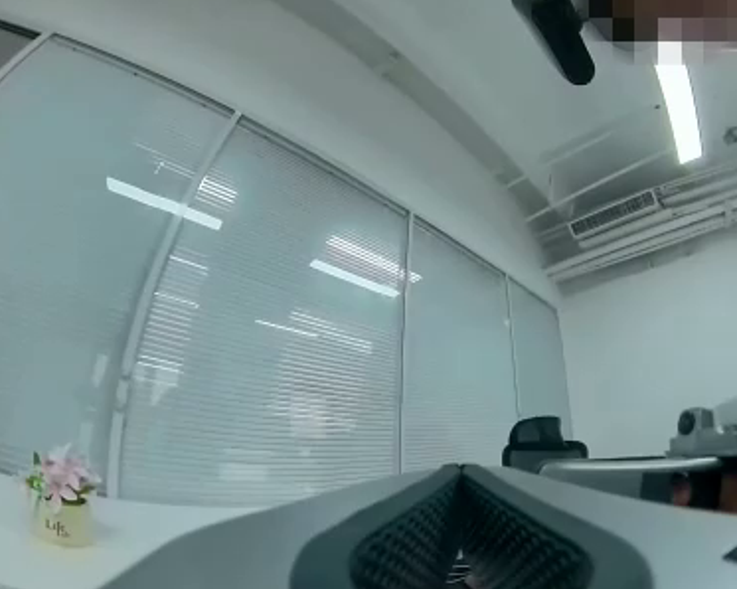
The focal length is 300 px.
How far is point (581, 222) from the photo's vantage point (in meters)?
2.29

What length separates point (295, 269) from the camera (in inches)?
51.34

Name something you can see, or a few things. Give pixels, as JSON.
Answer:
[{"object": "small flower pot", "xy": [66, 495]}]

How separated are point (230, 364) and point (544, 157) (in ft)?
9.07

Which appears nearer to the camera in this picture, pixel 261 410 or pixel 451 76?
pixel 261 410

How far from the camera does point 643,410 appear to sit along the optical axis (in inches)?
69.62

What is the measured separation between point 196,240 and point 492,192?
2429 mm

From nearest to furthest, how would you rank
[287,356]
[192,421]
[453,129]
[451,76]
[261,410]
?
[192,421] → [261,410] → [287,356] → [451,76] → [453,129]

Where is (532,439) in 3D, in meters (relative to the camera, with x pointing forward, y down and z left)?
(1.227, 0.736, -0.787)

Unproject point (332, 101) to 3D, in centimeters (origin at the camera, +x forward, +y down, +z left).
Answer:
(172.0, -116.6, 26.5)

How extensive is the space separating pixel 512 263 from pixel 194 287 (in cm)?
228.4

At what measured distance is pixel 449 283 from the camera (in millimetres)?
1831

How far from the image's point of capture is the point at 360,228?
5.164ft

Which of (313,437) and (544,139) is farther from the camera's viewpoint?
(544,139)

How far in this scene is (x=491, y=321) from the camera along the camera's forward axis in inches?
77.26

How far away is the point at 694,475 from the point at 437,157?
8.034 feet

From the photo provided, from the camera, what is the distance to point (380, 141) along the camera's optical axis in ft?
6.11

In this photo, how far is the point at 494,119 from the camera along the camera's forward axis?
6.717ft
